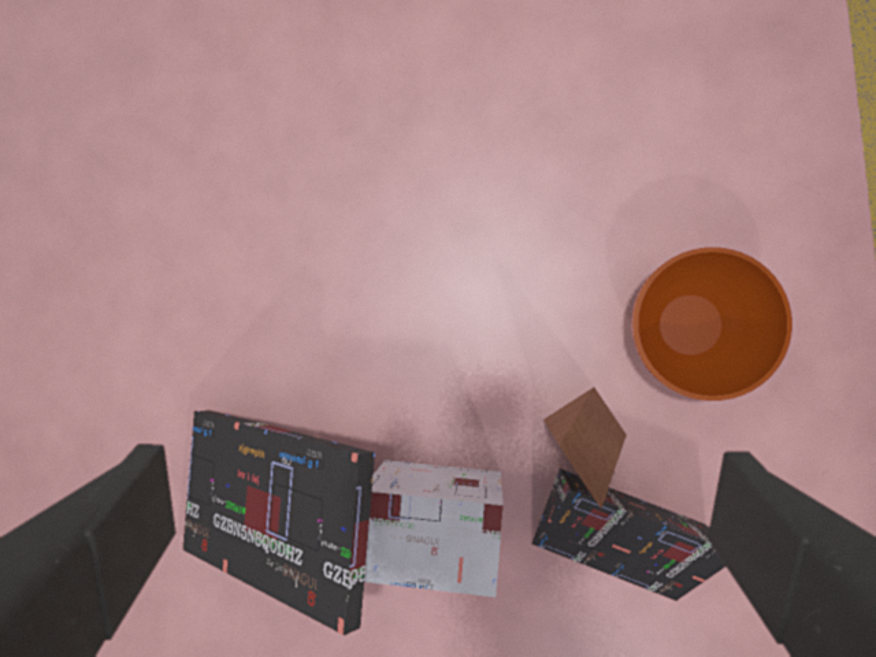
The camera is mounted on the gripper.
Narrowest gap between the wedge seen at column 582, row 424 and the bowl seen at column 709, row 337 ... 54 mm
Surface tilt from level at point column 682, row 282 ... 47°
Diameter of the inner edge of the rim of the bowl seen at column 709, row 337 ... 116 mm
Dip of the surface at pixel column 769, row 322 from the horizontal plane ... 67°
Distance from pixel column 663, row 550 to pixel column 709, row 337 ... 189 mm
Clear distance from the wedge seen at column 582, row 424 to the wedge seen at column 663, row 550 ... 5 mm
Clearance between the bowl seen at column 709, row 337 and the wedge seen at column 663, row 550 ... 100 mm
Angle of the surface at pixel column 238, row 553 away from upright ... 57°
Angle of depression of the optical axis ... 85°
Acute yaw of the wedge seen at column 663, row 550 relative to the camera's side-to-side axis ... 20°
